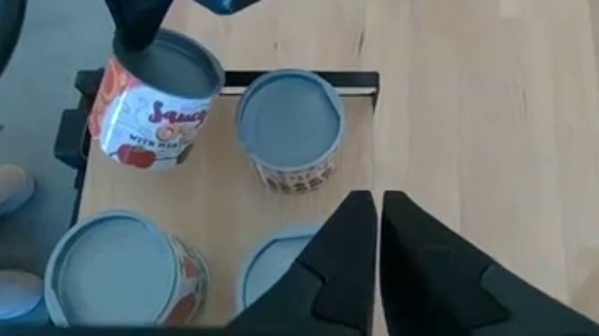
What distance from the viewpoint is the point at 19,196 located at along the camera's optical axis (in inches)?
52.04

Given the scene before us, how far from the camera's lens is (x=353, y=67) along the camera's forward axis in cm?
54.9

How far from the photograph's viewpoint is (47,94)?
142.8 cm

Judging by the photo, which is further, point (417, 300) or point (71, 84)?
point (71, 84)

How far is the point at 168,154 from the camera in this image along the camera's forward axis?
1.057ft

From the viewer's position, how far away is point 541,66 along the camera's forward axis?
538 mm

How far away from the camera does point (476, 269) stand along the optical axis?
71 millimetres

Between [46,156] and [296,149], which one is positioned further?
[46,156]

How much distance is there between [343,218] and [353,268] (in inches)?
0.75

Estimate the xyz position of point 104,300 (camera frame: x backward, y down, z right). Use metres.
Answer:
(-0.277, 0.065, -0.097)

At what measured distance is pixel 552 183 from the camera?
1.654ft

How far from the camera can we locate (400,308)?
85mm

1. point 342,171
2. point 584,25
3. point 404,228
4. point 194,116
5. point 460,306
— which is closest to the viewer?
point 460,306

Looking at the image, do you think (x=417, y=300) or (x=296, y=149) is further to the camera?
(x=296, y=149)

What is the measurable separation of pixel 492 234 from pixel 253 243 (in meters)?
0.25

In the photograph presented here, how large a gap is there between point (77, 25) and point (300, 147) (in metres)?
1.36

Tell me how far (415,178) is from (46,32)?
1.31 meters

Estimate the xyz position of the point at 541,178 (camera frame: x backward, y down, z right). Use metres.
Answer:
(-0.506, 0.009, 0.229)

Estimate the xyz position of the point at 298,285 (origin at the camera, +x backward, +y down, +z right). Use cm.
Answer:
(-6.7, 1.4, 0.0)

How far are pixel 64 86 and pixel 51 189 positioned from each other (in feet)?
0.92

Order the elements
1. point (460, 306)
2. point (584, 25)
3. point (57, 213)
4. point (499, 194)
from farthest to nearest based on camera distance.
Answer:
point (57, 213), point (584, 25), point (499, 194), point (460, 306)

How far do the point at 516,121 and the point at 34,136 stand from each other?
49.23 inches

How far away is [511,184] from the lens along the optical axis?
1.660 feet
